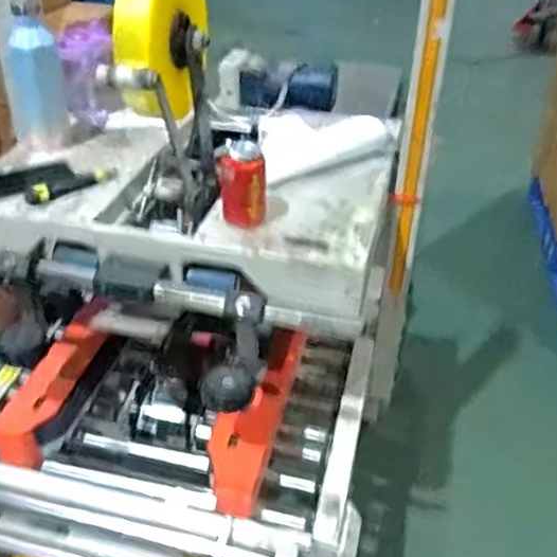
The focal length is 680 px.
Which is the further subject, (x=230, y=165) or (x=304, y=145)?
(x=304, y=145)

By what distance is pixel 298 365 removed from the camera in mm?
1333

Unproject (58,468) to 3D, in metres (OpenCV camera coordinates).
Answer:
(-0.374, 0.324, 1.134)

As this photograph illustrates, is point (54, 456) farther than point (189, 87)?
Yes

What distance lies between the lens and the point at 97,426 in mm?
1221

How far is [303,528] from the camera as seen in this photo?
104.5 cm

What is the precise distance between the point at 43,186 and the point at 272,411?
1.716 ft

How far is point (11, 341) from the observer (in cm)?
104.2

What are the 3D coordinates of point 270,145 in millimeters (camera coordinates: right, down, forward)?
(-15, -247, 1272)

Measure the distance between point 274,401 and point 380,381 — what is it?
0.370 metres

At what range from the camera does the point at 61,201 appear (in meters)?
1.072

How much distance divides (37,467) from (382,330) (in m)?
0.704

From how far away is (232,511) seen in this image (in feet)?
3.446

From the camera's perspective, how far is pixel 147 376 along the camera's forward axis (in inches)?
49.99

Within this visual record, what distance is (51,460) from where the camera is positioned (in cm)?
113.2

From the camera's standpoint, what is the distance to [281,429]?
131.3cm

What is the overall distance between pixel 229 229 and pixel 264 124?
39.7cm

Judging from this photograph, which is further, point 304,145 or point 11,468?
point 304,145

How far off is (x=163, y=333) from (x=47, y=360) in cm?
22.0

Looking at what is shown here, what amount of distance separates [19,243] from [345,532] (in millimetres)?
690

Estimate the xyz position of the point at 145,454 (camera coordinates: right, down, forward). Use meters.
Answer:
(-0.237, 0.314, 1.192)

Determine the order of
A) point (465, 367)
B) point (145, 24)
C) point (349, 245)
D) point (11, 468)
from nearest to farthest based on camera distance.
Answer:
point (145, 24) < point (349, 245) < point (11, 468) < point (465, 367)

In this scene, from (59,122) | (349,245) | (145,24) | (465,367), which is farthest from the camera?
(465,367)
